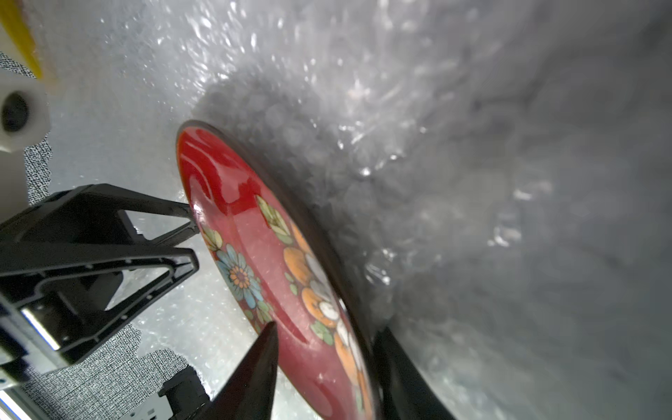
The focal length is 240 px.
**Question:** With respect to the gripper, is the dark red plate @ (239, 232) located on the left or on the right?
**Answer:** left

**Question:** What is the projected distance from the fingertips to the dark red plate @ (239, 232) along the approach direction in cm?
**Answer:** 5.3

**Question:** Where is the dark red plate @ (239, 232) vertically relative to where my hand is pointing, in the wrist camera image in cm?
**Answer:** 1.3 up

